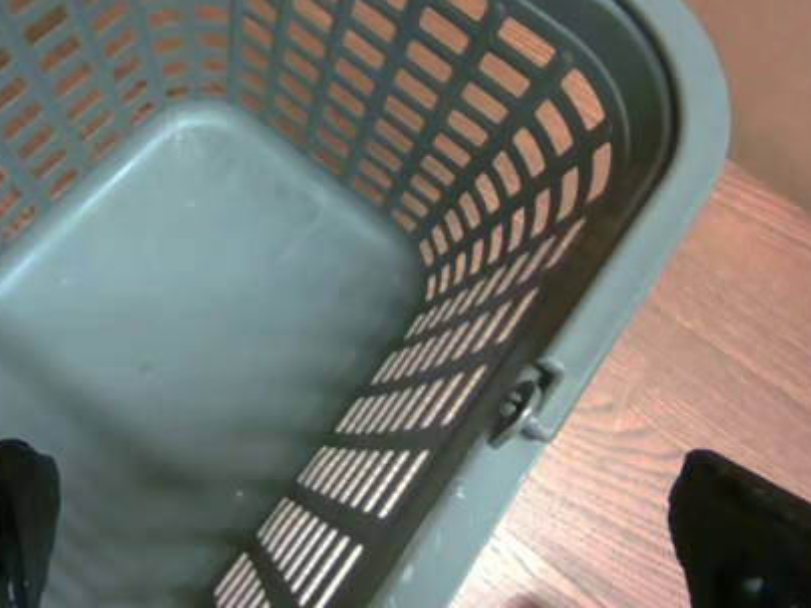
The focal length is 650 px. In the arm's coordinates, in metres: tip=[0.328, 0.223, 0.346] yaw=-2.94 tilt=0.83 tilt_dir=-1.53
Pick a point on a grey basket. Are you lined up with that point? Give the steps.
Grey basket: at (215, 169)
Going straight down, the gripper lands at: (260, 490)
Gap right in the picture ≈ -0.044 m
Gap up in the picture ≈ 0.213 m
Picture right, in the arm's axes = (cos(yaw), sin(yaw)) = (cos(-2.94), sin(-2.94)) = (-0.980, -0.200)
Picture up, in the arm's axes = (-sin(yaw), cos(yaw)) = (0.200, -0.980)
Move = gap right × picture right + gap up × picture up = -0.044 × (-0.980, -0.200) + 0.213 × (0.200, -0.980) = (0.086, -0.200) m
Goal = tip + move = (0.328, 0.223) + (0.086, -0.200) = (0.414, 0.023) m
Length of the move = √(0.086² + (-0.200)²) = 0.218 m
Lined up (within 0.02 m)? 0.218 ≥ 0.02, so no
